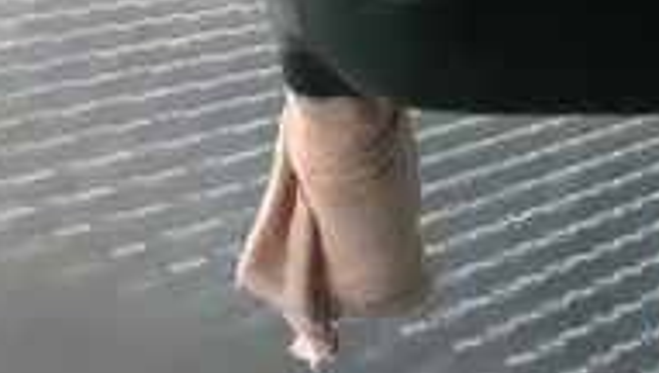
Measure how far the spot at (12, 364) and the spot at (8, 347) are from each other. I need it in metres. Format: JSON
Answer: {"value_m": 0.007}
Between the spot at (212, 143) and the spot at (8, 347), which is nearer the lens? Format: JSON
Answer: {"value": "spot at (8, 347)"}
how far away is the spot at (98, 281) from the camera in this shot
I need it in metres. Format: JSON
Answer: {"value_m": 0.362}
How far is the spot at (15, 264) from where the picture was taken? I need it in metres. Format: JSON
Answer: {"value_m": 0.362}
